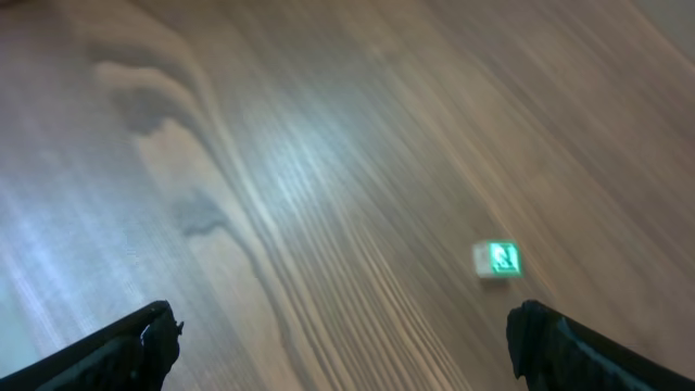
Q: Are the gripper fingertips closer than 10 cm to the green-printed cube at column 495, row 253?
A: no
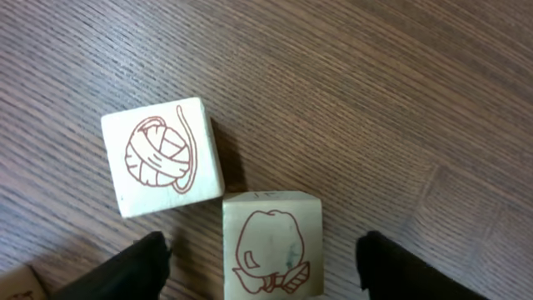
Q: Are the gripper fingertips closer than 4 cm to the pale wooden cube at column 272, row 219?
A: yes
